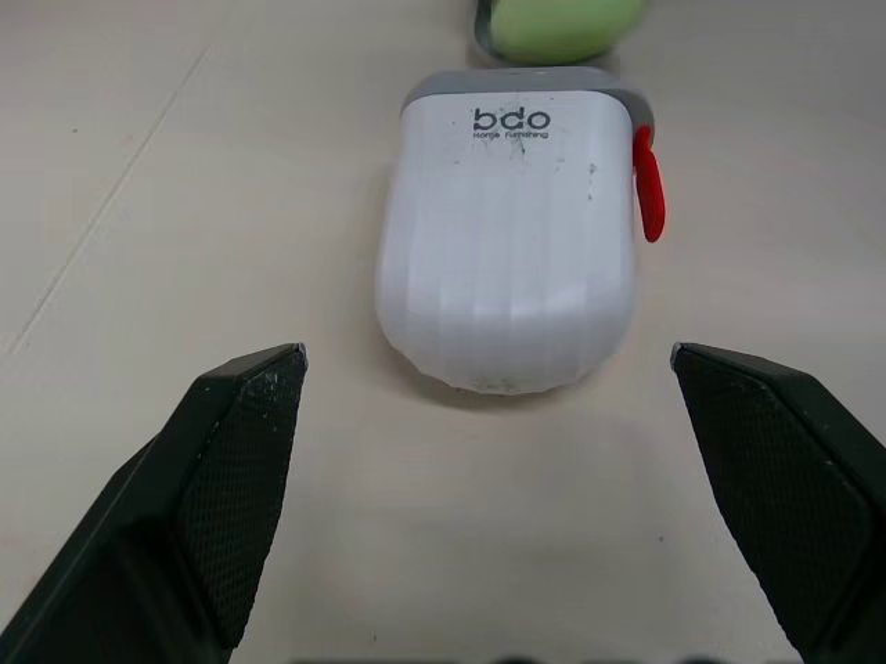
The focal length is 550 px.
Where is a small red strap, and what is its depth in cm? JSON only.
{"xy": [651, 192], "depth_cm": 14.3}
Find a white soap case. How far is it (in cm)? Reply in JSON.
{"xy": [505, 280], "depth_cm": 12.1}
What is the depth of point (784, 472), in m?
0.070
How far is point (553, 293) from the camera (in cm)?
11.9
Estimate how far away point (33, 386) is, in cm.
16.3
